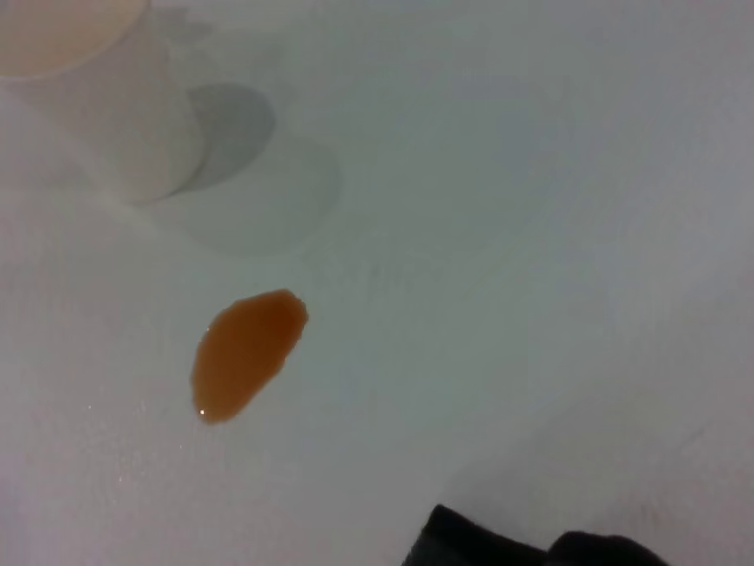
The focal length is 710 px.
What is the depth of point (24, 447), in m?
0.272
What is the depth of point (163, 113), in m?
0.302
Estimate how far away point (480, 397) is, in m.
0.244
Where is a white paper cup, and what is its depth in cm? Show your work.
Position in the image: (85, 64)
Edges: (21, 101), (187, 101)
Size in pixels = 187 − 21 = 166 px
Real size ≈ 6.7 cm
Depth = focal length × real size ÷ size in pixels = 710 × 6.7 ÷ 166 = 28.7 cm
